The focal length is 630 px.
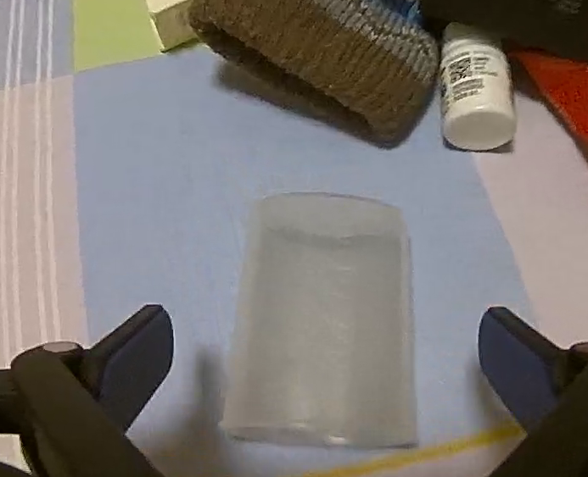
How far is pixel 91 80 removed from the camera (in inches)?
9.64

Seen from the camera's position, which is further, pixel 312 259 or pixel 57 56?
pixel 57 56

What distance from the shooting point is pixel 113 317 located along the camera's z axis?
0.674ft

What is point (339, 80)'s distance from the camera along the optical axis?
0.21 metres

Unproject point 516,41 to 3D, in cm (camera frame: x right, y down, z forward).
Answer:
(8.3, -7.3, 21.8)

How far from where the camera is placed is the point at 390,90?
0.21 metres

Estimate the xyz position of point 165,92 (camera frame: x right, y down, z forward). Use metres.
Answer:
(-0.051, -0.057, 0.242)

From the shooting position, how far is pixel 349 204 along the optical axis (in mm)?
218

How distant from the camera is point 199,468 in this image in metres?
0.19

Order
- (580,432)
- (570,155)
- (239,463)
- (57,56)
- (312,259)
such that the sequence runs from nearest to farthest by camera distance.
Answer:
1. (580,432)
2. (239,463)
3. (312,259)
4. (570,155)
5. (57,56)

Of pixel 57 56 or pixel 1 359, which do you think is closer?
pixel 1 359

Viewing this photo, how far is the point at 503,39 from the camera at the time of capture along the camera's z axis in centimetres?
22.1

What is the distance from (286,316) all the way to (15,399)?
11.3 centimetres

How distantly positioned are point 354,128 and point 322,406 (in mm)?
106

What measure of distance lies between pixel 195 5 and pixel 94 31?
3.03 inches

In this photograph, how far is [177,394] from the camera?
0.20 m

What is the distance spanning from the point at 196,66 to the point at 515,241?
0.14 m

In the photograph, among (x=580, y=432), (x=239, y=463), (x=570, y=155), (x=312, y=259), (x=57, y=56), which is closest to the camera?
(x=580, y=432)

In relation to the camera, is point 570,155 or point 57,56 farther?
point 57,56

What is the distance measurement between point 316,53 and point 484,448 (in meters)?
0.14

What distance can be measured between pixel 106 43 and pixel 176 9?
4.2 cm

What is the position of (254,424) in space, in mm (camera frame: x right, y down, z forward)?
(-12, 57, 186)

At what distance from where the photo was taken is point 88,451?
0.07 metres
